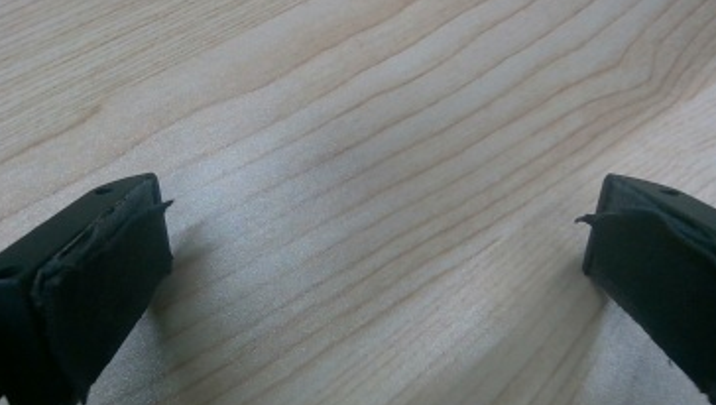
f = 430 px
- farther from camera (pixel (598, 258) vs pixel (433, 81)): pixel (433, 81)
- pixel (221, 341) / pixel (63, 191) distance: 7 centimetres
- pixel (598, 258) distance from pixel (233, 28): 13 centimetres
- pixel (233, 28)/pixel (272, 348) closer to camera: pixel (272, 348)
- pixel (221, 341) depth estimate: 11 centimetres
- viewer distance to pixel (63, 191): 12 centimetres
